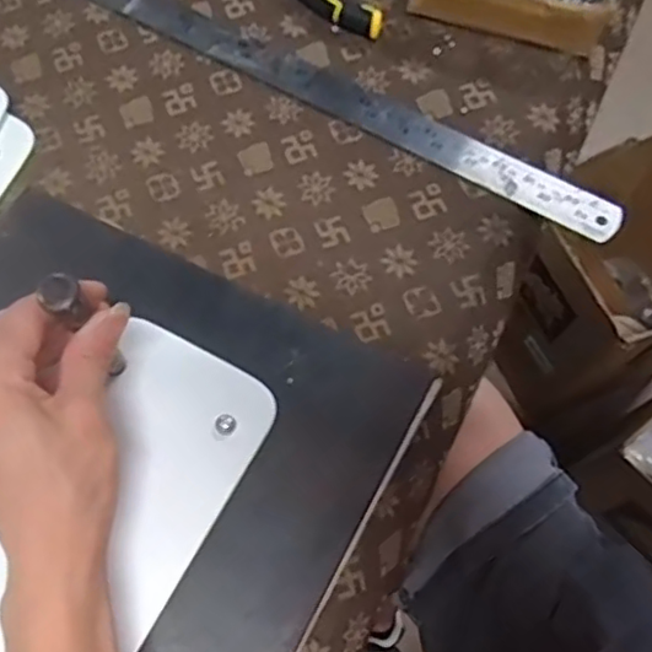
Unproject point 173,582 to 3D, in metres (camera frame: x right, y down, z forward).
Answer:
(-0.080, 0.135, 0.350)

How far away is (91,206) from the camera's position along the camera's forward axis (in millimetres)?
460

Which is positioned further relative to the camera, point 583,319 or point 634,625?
point 583,319

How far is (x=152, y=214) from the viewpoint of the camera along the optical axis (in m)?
0.459

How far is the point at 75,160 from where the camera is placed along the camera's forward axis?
0.474 meters

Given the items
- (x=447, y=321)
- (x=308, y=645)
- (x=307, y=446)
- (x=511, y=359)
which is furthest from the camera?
(x=511, y=359)

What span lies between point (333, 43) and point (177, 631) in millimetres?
402

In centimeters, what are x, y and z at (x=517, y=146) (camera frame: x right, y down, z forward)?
(12.3, -11.5, 49.1)

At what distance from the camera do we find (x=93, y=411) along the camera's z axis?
32.4cm

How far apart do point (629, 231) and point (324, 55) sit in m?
0.787

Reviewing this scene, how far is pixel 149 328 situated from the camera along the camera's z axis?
411mm

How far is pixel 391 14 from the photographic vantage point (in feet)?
1.743

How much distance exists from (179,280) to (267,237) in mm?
64

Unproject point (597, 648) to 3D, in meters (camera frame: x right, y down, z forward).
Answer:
(0.181, 0.218, 0.472)

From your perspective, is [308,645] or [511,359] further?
[511,359]

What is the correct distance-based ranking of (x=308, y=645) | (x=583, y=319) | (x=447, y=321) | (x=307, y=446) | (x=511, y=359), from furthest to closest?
(x=511, y=359) > (x=583, y=319) > (x=447, y=321) > (x=307, y=446) > (x=308, y=645)

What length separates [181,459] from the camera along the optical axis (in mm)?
375

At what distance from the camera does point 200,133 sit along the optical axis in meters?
0.486

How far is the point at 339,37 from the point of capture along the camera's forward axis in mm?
520

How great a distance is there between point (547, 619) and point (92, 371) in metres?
0.356

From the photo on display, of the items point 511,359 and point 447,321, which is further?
point 511,359

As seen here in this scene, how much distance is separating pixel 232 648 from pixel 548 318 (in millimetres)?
787

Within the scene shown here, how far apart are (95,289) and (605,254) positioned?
103.5cm
